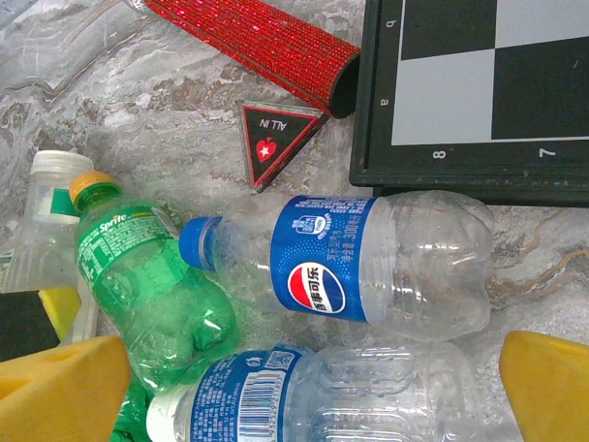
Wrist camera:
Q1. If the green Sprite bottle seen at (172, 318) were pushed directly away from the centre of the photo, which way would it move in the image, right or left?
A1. Left

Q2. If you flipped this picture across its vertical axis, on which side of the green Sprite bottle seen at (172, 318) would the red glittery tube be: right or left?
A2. Left

